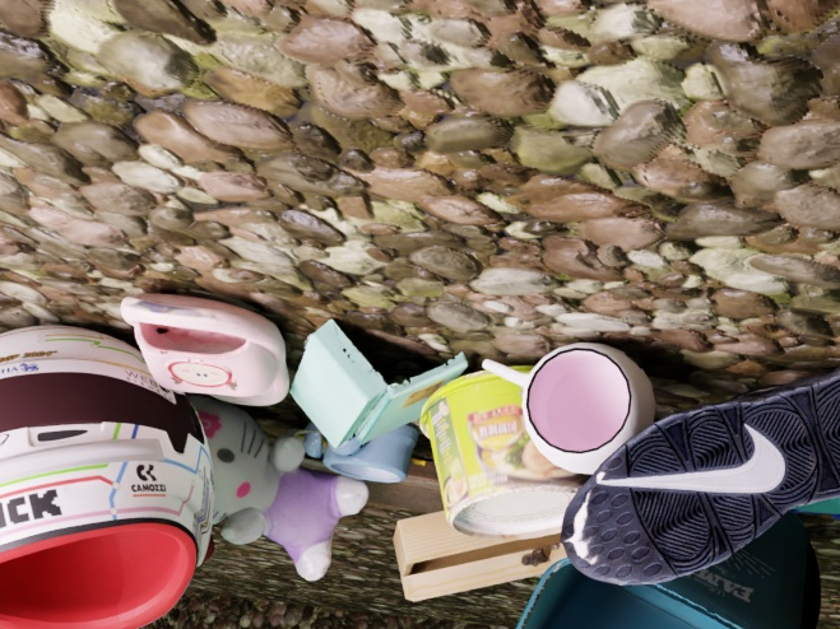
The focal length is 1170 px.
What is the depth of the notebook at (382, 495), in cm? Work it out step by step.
Opposite edges: (303, 467), (434, 468)
Physical span across the view: about 14.3 cm
Span in the image = sqrt((434 - 303)^2 + (468 - 467)^2) = 131 px
Depth = focal length * physical span / span in the image = 1170 * 14.3 / 131 = 127.7 cm
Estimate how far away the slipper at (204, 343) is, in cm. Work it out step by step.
Opposite edges: (120, 313), (285, 345)
Physical span across the view: about 12.8 cm
Span in the image = sqrt((285 - 120)^2 + (345 - 313)^2) = 168 px
Depth = focal length * physical span / span in the image = 1170 * 12.8 / 168 = 89.1 cm
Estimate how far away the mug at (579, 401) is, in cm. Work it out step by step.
Opposite edges: (484, 369), (643, 370)
Physical span across the view: about 10.9 cm
Span in the image = sqrt((643 - 484)^2 + (370 - 369)^2) = 159 px
Depth = focal length * physical span / span in the image = 1170 * 10.9 / 159 = 80.2 cm
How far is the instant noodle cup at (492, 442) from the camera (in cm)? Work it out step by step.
Opposite edges: (471, 372), (523, 539)
Physical span across the view: about 13.4 cm
Span in the image = sqrt((523 - 471)^2 + (539 - 372)^2) = 175 px
Depth = focal length * physical span / span in the image = 1170 * 13.4 / 175 = 89.6 cm
